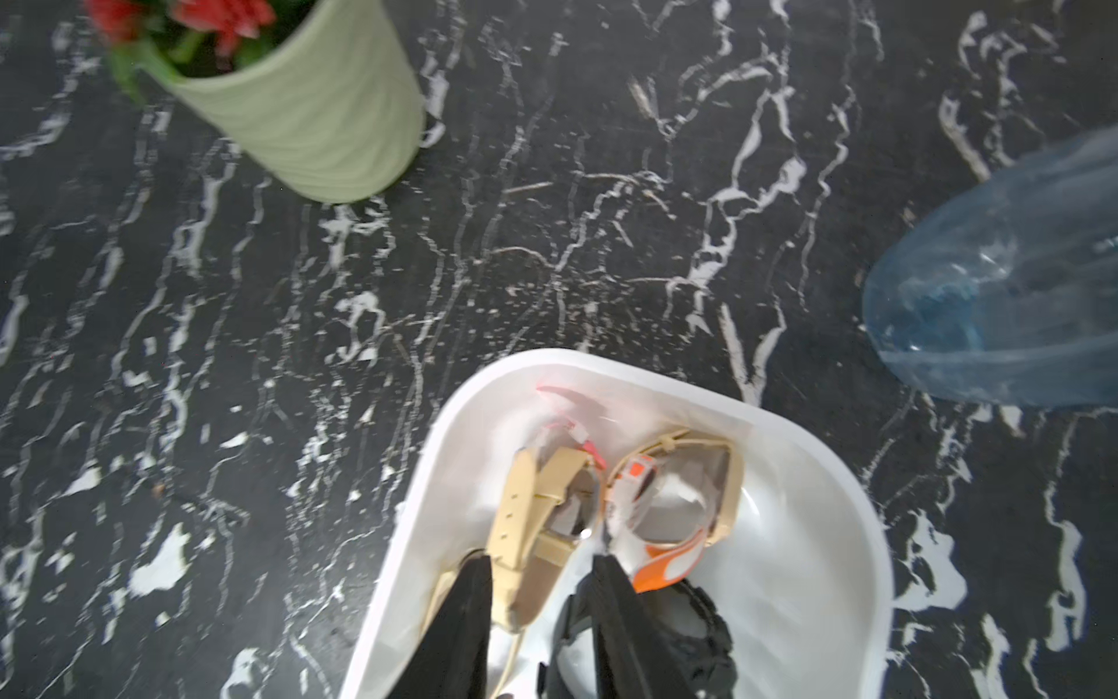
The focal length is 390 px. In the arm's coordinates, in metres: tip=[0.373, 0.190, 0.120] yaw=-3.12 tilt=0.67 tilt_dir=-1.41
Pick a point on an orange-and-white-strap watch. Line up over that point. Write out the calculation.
Orange-and-white-strap watch: at (660, 560)
Where the gripper would land: (575, 514)
Error right in the image: about 0.035 m
Error up in the image: about -0.014 m
Image right, in the arm's axes = (cos(yaw), sin(yaw)) = (cos(-3.12), sin(-3.12)) = (-1.000, -0.022)
Image up, in the arm's axes = (-sin(yaw), cos(yaw)) = (0.022, -1.000)
Move = error right * image right + error up * image up = 0.035 * (-1.000, -0.022) + (-0.014) * (0.022, -1.000) = (-0.035, 0.013) m
New position = tip + move = (0.373, 0.190) + (-0.035, 0.013) = (0.338, 0.203) m
Length of the move = sqrt((-0.035)^2 + 0.013^2) = 0.037 m
Lined up before the move (within 0.02 m)? 0.037 >= 0.02, so no
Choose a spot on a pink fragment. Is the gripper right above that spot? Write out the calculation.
Pink fragment: at (588, 448)
Where the gripper would land: (575, 514)
Error right in the image: about 0.007 m
Error up in the image: about 0.027 m
Image right, in the arm's axes = (cos(yaw), sin(yaw)) = (cos(-3.12), sin(-3.12)) = (-1.000, -0.022)
Image up, in the arm's axes = (-sin(yaw), cos(yaw)) = (0.022, -1.000)
Move = error right * image right + error up * image up = 0.007 * (-1.000, -0.022) + 0.027 * (0.022, -1.000) = (-0.006, -0.027) m
New position = tip + move = (0.373, 0.190) + (-0.006, -0.027) = (0.367, 0.163) m
Length of the move = sqrt((-0.006)^2 + (-0.027)^2) = 0.028 m
Lined up (within 0.02 m)? 0.028 >= 0.02, so no
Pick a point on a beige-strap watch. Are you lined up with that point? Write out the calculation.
Beige-strap watch: at (520, 514)
Where the gripper would land: (575, 514)
Error right in the image: about -0.020 m
Error up in the image: about 0.004 m
Image right, in the arm's axes = (cos(yaw), sin(yaw)) = (cos(-3.12), sin(-3.12)) = (-1.000, -0.022)
Image up, in the arm's axes = (-sin(yaw), cos(yaw)) = (0.022, -1.000)
Move = error right * image right + error up * image up = -0.020 * (-1.000, -0.022) + 0.004 * (0.022, -1.000) = (0.020, -0.004) m
New position = tip + move = (0.373, 0.190) + (0.020, -0.004) = (0.393, 0.186) m
Length of the move = sqrt(0.020^2 + (-0.004)^2) = 0.02040 m
Lined up (within 0.02 m)? 0.02040 >= 0.02, so no
